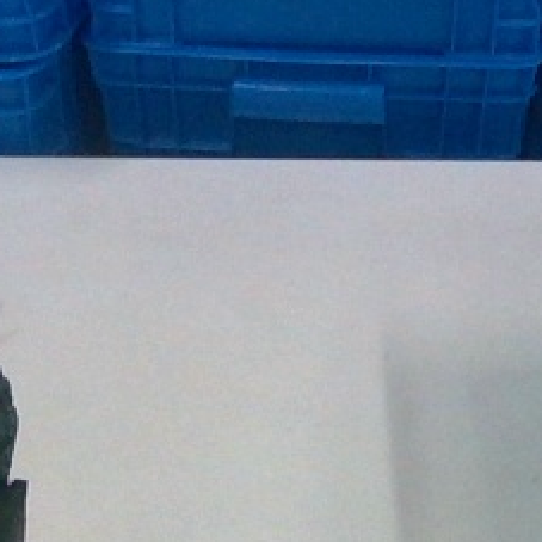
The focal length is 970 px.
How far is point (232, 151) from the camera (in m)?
0.690
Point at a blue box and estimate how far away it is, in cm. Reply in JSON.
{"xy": [206, 101], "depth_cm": 67.0}
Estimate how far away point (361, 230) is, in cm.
56.3
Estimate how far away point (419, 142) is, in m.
0.676
